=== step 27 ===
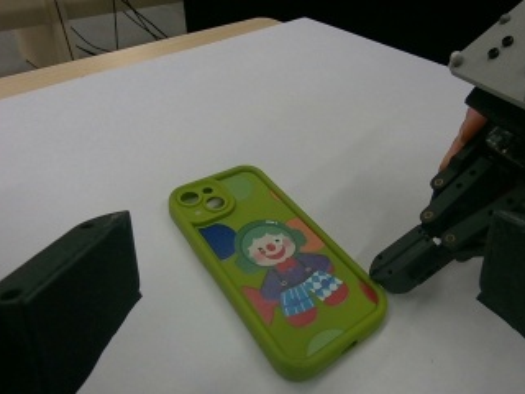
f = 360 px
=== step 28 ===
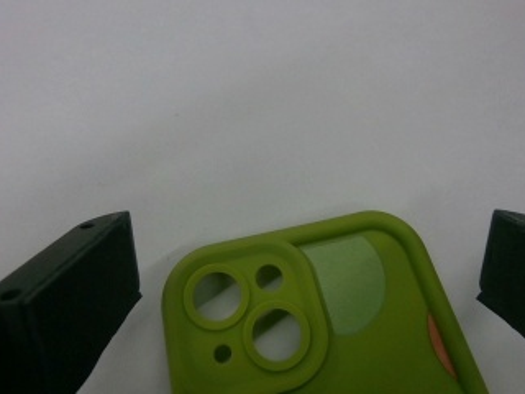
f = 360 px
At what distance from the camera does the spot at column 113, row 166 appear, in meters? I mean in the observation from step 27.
0.290 m
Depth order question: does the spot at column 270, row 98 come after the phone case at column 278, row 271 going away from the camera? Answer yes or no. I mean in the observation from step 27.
yes
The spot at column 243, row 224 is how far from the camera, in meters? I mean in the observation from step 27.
0.238 m
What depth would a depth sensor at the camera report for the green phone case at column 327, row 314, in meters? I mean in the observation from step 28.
0.097 m
